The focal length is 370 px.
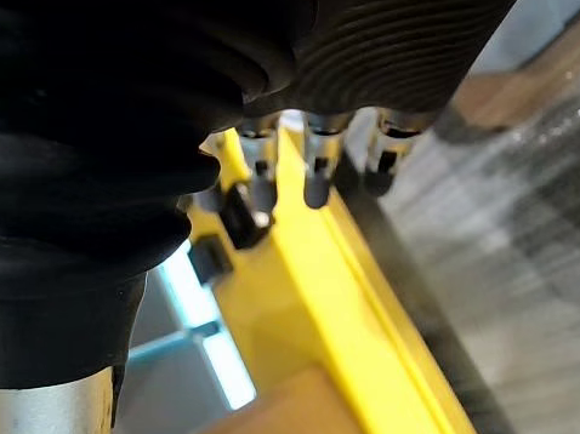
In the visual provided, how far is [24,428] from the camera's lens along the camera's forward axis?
0.059 meters

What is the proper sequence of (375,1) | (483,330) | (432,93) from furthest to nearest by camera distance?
(483,330) > (432,93) > (375,1)

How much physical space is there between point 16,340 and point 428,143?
0.688m

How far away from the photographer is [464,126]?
625 mm

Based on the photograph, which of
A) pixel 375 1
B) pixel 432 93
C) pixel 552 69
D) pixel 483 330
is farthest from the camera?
pixel 483 330

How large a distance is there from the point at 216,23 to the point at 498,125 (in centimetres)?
63.1

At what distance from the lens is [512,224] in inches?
23.31

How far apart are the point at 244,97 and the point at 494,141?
2.044ft

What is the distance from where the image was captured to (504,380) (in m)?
0.631

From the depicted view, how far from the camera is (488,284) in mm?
628

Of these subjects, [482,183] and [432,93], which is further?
[482,183]

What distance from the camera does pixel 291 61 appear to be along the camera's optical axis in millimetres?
67

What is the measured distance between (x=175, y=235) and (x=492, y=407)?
2.578 feet

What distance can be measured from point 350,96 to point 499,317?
65.8 centimetres

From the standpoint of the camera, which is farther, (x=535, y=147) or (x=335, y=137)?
(x=535, y=147)

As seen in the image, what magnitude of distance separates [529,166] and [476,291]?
0.218 m

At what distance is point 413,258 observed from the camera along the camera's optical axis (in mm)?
714

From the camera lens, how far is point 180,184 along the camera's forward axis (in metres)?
0.061

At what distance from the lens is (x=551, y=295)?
22.38 inches

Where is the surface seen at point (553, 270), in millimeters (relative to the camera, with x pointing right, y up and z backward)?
(396, -83, -564)

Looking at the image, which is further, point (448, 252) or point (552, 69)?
point (448, 252)

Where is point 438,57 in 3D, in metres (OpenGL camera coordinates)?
(0.032, 0.034, -0.085)

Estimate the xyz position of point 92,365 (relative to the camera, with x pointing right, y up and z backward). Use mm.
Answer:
(-36, -27, -62)
